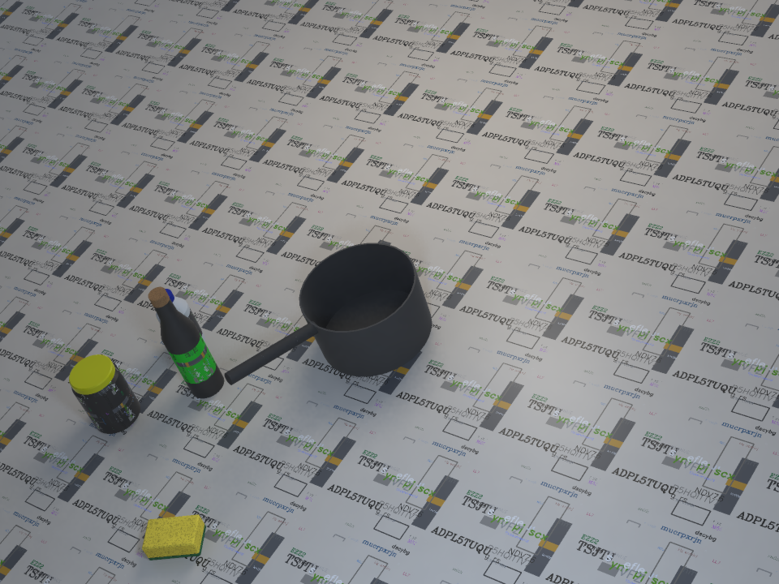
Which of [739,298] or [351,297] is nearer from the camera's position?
[739,298]

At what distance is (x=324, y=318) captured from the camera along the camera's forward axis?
8.306 feet

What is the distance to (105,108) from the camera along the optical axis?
10.460 ft

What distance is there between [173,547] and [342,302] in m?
0.54

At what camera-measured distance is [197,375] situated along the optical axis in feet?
8.09

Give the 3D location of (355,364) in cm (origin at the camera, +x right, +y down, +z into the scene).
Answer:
(-5.6, 11.9, 242.2)

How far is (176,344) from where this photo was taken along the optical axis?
7.913ft

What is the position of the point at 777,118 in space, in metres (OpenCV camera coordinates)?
(0.681, -0.305, 2.597)

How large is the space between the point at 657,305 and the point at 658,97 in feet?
1.70

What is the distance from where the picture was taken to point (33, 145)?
124.63 inches

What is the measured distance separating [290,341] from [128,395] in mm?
316

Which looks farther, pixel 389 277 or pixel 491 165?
pixel 491 165

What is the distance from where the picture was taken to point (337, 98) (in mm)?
2986

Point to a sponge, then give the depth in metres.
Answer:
[174, 537], 2.274 metres

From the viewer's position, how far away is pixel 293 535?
225.6 cm

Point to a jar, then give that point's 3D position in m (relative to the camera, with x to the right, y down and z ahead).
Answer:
[104,394], at (-0.469, 0.169, 2.437)

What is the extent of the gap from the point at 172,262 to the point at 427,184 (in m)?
0.50

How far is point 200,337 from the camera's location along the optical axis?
244.7cm

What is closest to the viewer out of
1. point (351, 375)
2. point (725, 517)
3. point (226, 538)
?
point (725, 517)
